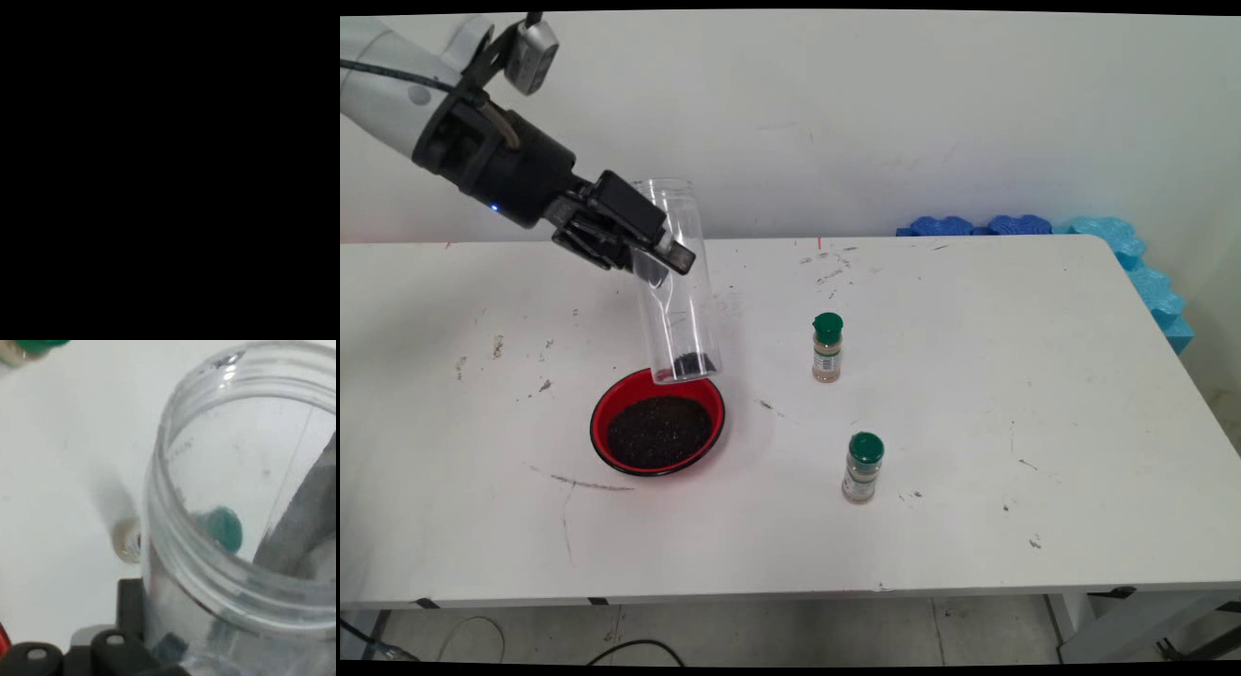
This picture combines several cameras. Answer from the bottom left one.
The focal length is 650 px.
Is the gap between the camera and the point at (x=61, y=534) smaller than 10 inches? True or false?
false

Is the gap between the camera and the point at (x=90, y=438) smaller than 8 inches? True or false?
false

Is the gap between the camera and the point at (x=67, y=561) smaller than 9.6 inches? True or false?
false

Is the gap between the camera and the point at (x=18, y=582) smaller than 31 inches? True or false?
true

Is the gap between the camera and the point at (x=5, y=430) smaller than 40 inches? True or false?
true

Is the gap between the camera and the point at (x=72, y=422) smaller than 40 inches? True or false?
true

